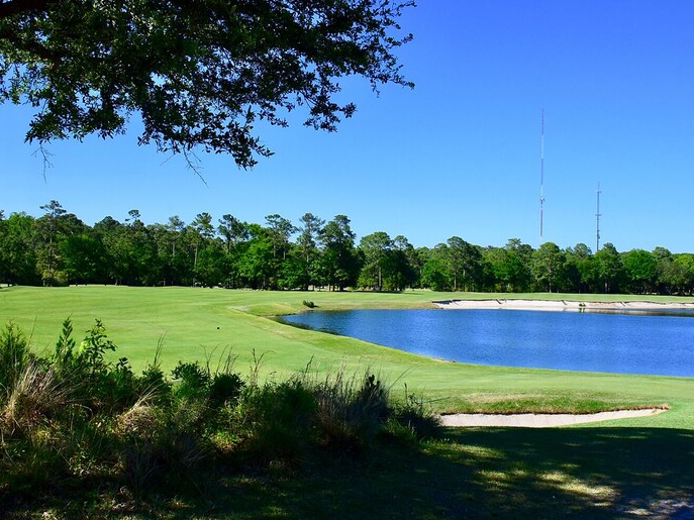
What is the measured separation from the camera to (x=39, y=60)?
24.7 feet

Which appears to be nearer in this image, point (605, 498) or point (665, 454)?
point (605, 498)

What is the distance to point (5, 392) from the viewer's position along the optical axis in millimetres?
5595

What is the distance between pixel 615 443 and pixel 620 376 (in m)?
13.9

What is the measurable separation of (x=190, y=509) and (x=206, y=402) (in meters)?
1.71

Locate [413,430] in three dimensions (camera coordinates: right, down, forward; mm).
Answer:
(790, 2024, 6906)

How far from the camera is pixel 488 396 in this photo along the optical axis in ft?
46.7

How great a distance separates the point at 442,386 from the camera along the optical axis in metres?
16.0

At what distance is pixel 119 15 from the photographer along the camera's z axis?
18.8ft

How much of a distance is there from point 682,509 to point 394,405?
3.76 metres

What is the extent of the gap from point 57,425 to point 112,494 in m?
1.00

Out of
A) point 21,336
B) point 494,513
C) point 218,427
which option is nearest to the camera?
point 494,513

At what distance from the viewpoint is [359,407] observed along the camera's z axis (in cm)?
660

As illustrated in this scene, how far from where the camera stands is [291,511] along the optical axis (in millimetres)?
4607

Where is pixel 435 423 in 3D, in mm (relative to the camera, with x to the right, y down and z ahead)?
(1157, 2131, 7587)

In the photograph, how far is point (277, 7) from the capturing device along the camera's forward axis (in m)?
6.41

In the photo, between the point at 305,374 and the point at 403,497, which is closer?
the point at 403,497

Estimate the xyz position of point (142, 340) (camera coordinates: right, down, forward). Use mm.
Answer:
(-8747, 3472, 25101)

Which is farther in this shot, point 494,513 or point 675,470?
point 675,470

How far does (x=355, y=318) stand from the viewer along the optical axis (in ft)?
183

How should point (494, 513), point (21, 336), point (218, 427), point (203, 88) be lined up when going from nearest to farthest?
point (494, 513)
point (218, 427)
point (203, 88)
point (21, 336)

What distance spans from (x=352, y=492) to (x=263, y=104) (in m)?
4.60

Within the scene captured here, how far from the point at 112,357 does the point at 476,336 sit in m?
29.1
